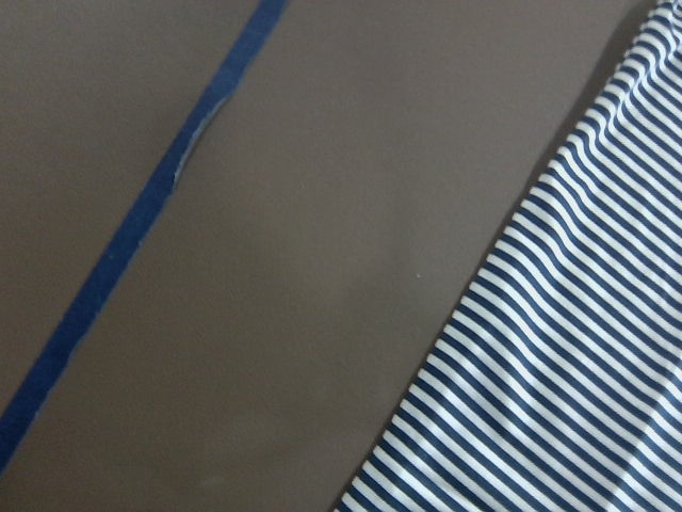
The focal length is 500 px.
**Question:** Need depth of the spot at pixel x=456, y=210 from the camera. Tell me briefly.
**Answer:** The spot at pixel x=456, y=210 sits about 7.5 inches away.

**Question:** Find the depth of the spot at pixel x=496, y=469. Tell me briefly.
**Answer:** 7.1 inches from the camera.

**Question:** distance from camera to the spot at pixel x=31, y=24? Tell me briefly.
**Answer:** The depth is 7.2 inches.

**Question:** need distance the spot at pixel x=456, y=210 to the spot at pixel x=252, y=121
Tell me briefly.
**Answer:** I'd say 3.3 inches.

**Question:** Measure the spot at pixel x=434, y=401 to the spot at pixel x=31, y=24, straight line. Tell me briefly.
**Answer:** That's roughly 8.1 inches.

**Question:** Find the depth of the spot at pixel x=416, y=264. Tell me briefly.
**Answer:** Roughly 7.3 inches from the viewpoint.

